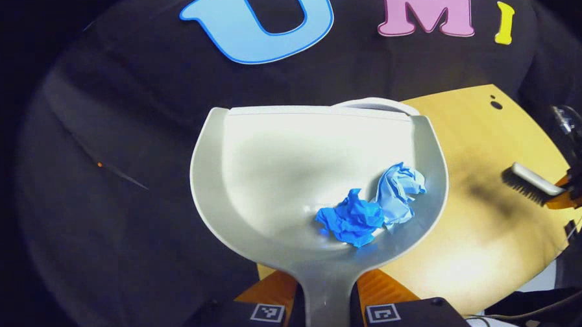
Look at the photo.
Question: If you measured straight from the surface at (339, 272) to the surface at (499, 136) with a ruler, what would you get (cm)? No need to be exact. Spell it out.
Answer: Thirty-eight centimetres.

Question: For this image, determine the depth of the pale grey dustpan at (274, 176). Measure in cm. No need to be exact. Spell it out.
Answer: Fifteen centimetres.

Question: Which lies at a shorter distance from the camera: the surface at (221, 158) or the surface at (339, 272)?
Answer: The surface at (339, 272).

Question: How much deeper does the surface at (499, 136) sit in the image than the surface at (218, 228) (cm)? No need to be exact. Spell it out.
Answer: Ten centimetres.

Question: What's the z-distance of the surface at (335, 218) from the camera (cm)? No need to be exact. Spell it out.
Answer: Fourteen centimetres.

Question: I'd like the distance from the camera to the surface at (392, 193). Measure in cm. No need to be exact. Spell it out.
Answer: Fourteen centimetres.

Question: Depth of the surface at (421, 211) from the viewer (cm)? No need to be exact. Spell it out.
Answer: Thirteen centimetres.

